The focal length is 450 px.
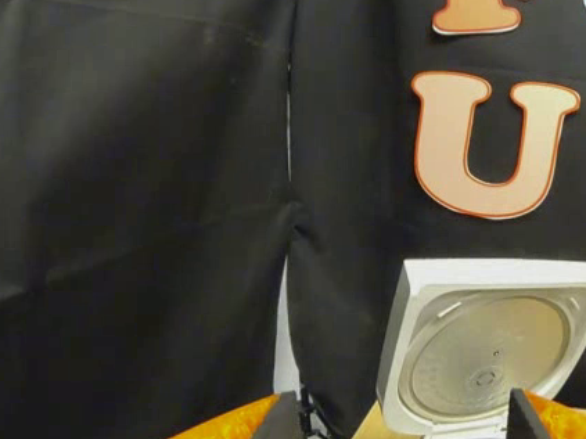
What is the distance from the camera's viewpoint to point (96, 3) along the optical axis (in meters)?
0.476

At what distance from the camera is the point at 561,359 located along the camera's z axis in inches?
14.42

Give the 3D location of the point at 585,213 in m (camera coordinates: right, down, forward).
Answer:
(0.515, -0.011, 0.664)

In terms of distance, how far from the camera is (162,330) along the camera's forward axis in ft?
2.264

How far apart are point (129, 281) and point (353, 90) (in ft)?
1.920

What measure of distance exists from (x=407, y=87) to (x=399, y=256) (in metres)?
0.389

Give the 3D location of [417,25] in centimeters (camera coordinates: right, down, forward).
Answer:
(22.4, -43.6, 76.9)

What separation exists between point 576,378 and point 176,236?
2.692ft

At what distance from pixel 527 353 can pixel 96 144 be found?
1.860 feet

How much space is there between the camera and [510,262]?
346 millimetres

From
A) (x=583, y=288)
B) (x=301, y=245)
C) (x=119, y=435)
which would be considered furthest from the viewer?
(x=301, y=245)

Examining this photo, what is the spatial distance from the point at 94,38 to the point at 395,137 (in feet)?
1.961

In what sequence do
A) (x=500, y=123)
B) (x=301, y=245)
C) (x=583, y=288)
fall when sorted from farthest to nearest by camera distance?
(x=301, y=245), (x=500, y=123), (x=583, y=288)

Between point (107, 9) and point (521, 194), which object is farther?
point (521, 194)

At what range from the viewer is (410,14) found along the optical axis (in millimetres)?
771

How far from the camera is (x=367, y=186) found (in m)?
0.893

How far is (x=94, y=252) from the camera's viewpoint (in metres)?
0.554

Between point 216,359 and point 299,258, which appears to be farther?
point 299,258

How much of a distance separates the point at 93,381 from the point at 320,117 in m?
0.692

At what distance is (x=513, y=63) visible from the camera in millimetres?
689

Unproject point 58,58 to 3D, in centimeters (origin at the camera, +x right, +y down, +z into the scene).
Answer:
(-29.9, -21.2, 45.3)

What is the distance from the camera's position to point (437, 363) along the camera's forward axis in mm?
346

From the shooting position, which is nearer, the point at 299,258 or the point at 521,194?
the point at 521,194
